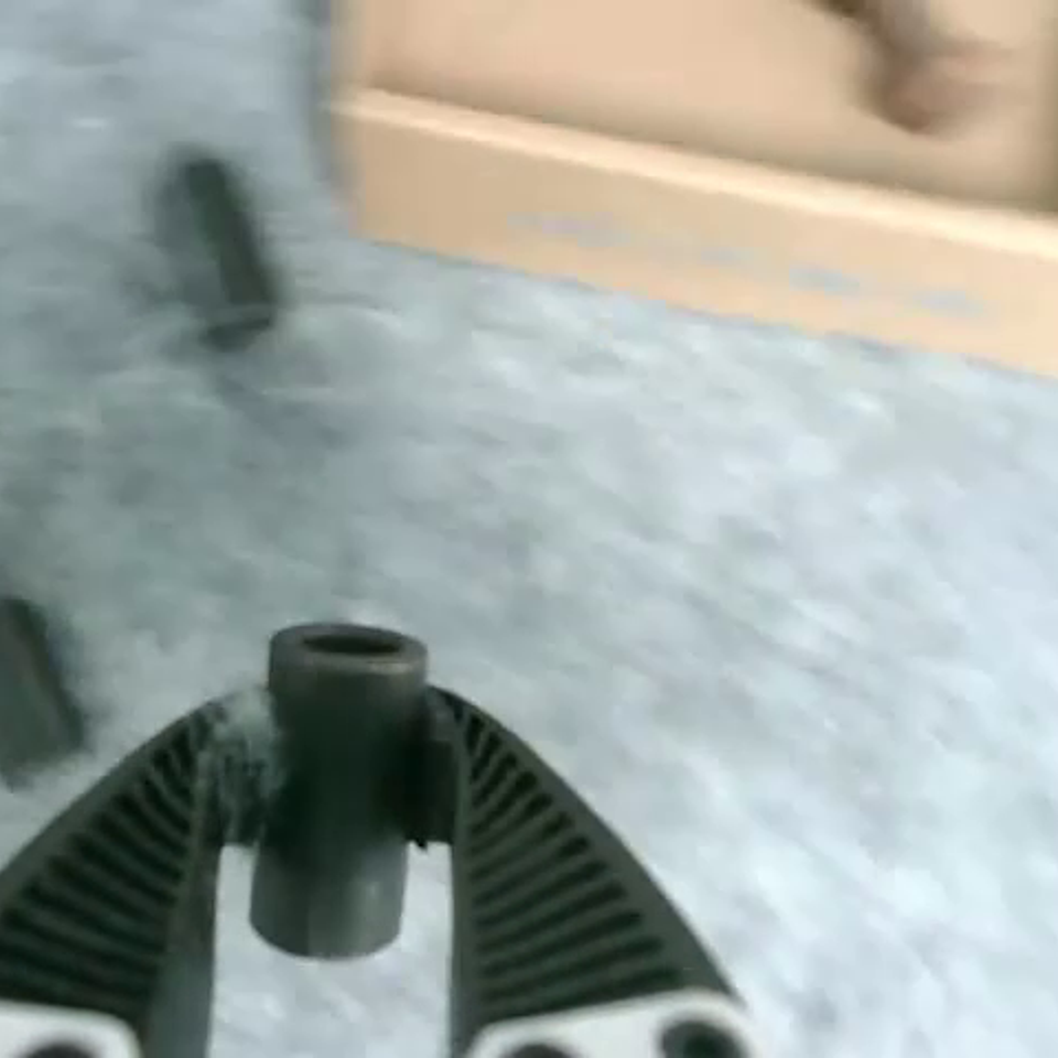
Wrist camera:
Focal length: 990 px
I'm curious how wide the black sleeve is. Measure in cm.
2
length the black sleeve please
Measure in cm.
4
